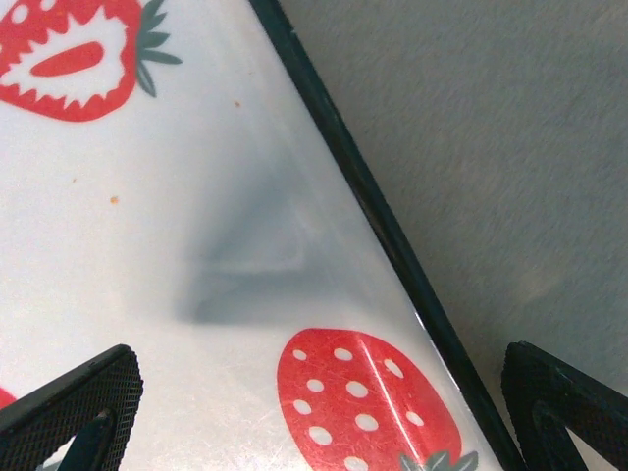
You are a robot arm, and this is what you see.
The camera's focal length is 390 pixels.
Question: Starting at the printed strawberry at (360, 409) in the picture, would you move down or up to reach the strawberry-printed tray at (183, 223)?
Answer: Up.

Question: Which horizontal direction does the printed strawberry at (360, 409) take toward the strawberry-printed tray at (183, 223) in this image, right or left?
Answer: Left.

